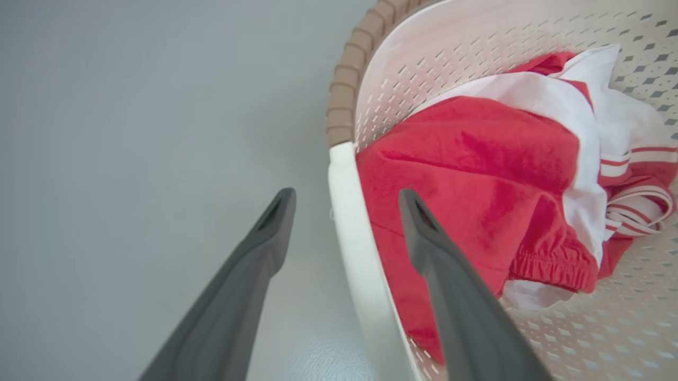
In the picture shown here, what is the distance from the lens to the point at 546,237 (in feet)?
0.46

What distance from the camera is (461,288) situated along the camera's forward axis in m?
0.06

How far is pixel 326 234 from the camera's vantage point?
0.22 m

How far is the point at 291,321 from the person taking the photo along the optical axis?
0.21 m

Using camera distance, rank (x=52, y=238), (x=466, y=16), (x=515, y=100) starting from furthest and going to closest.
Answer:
(x=52, y=238) > (x=515, y=100) > (x=466, y=16)

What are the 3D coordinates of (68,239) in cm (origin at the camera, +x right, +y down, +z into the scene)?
(-22.7, 5.0, 20.6)

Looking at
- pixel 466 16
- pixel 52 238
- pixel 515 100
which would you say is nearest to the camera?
pixel 466 16

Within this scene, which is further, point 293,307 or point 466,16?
point 293,307

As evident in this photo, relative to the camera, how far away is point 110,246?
0.21 meters

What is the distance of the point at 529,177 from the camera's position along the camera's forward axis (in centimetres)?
14.0

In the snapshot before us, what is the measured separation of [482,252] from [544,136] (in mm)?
72

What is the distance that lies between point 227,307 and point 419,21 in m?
0.13

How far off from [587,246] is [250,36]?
0.31 meters

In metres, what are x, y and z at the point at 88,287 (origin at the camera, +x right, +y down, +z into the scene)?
(-0.206, 0.088, 0.203)

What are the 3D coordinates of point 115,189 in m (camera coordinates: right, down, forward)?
(-0.189, 0.006, 0.213)

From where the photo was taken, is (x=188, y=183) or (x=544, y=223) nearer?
(x=544, y=223)

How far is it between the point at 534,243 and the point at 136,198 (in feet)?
0.96

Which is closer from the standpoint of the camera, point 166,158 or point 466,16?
point 466,16

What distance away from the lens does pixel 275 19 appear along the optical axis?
0.787 feet

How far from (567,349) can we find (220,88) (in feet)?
1.06

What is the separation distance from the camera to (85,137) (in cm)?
21.6

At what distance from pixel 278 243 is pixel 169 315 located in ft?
0.63

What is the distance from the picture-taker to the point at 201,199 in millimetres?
217
